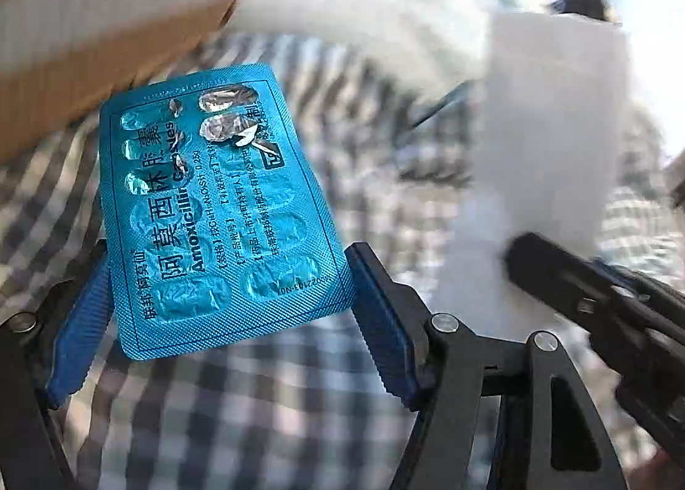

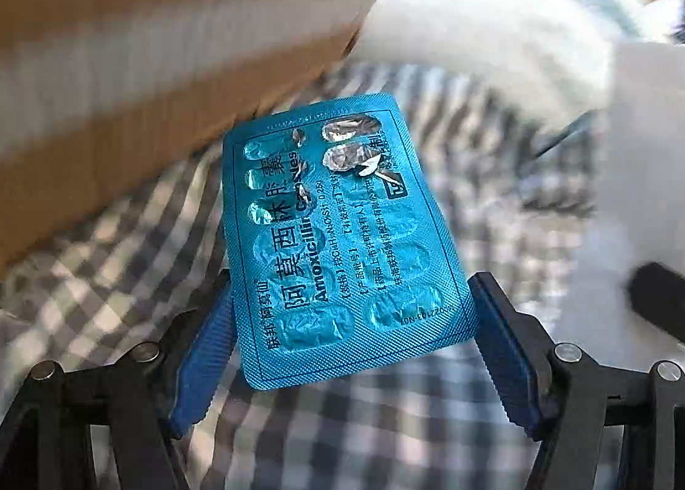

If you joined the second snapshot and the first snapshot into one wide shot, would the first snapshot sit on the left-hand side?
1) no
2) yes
1
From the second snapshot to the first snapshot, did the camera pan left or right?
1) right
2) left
1
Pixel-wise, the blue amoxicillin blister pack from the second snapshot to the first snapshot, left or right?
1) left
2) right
1
